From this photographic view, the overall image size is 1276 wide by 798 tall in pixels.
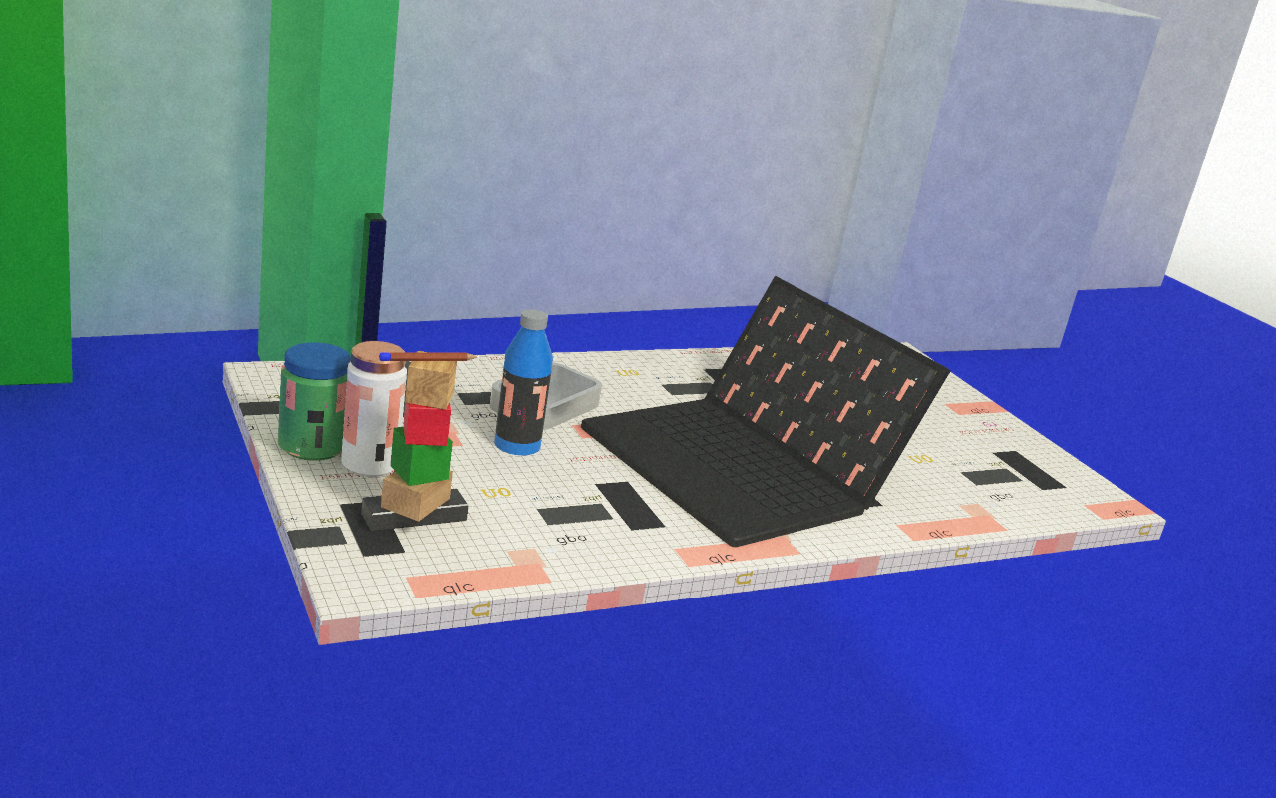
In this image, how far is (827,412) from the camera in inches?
61.15

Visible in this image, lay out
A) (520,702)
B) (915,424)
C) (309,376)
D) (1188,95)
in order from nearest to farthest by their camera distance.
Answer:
(309,376)
(915,424)
(520,702)
(1188,95)

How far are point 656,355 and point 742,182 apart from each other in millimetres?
2748

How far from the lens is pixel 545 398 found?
1476 mm

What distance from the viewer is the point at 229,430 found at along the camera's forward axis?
10.654 feet

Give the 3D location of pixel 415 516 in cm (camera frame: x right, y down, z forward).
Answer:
(-22.2, 11.6, 128.1)

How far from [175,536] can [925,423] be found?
68.66 inches

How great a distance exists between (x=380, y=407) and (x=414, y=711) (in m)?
1.19

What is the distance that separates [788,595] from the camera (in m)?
2.95

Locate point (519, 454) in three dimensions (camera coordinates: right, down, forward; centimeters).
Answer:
(-13.7, 6.4, 148.8)

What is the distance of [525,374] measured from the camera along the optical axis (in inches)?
56.95

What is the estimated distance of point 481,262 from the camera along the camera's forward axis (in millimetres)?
4113

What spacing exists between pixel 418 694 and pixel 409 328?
180.6 centimetres

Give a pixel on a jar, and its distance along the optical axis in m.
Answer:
(372, 408), 1.348 m

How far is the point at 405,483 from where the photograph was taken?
1281 mm

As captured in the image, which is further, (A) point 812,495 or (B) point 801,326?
(B) point 801,326

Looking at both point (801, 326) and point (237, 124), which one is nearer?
point (801, 326)

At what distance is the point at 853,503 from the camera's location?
148.5cm
